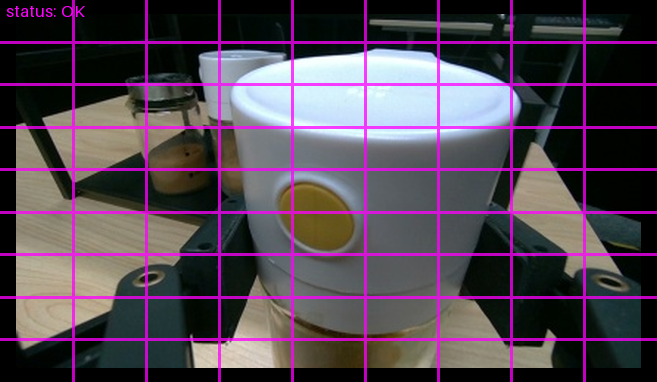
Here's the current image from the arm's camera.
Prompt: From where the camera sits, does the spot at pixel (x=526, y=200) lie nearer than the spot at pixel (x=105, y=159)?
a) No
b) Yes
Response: b

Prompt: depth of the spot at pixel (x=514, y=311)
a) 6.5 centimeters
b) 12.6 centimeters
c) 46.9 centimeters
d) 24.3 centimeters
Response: a

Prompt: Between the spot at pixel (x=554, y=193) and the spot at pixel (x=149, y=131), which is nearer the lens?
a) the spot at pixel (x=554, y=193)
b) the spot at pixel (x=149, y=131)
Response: b

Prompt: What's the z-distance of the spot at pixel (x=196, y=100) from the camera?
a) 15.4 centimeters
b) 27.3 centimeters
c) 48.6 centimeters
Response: b

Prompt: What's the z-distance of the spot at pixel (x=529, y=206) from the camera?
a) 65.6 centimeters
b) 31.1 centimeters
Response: b

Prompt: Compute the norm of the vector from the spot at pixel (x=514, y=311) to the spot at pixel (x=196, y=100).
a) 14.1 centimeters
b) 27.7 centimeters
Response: b

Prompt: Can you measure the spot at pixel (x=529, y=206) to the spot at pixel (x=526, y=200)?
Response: 1.2 centimeters.

